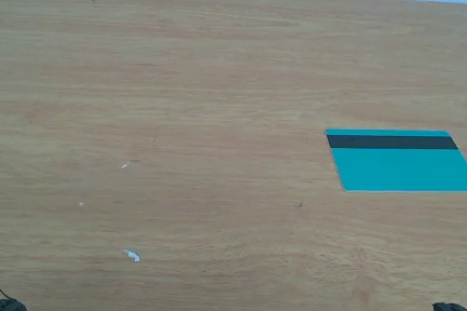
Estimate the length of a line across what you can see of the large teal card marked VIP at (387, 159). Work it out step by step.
Actual span: about 8.5 cm
Edge pixels: (334, 159), (464, 161)
Span in the image = sqrt((464 - 334)^2 + (161 - 159)^2) = 130 px
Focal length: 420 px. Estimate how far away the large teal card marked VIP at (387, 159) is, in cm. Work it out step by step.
Distance = focal length * actual span / span in the image = 420 * 8.5 / 130 = 27.5 cm
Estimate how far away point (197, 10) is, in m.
0.381
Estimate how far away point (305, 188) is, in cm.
24.0
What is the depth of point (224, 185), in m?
0.238
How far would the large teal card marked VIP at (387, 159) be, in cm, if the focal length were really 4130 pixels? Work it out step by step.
Distance = focal length * actual span / span in the image = 4130 * 8.5 / 130 = 270.0 cm
